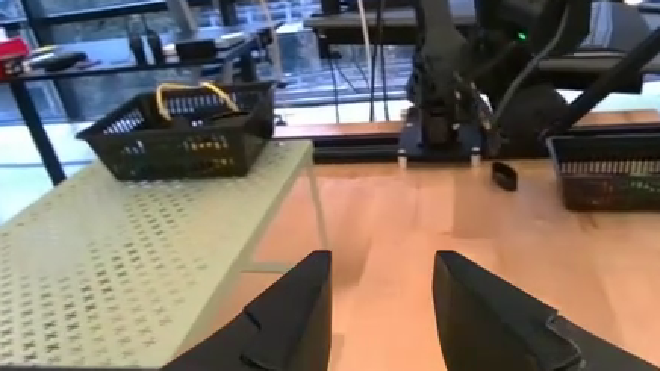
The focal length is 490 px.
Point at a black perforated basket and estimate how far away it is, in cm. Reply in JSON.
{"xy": [147, 147], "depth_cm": 41.2}
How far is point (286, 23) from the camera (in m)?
3.396
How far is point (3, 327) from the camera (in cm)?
28.4
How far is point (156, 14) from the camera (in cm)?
349.3
